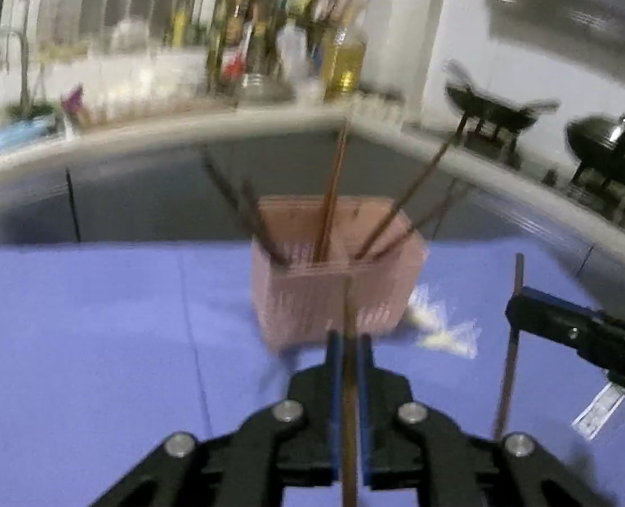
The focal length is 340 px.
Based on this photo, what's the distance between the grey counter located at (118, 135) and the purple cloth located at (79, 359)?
About 46.4 cm
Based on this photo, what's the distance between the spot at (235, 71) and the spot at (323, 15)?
About 41.6 cm
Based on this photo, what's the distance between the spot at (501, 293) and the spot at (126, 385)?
About 52.9 cm
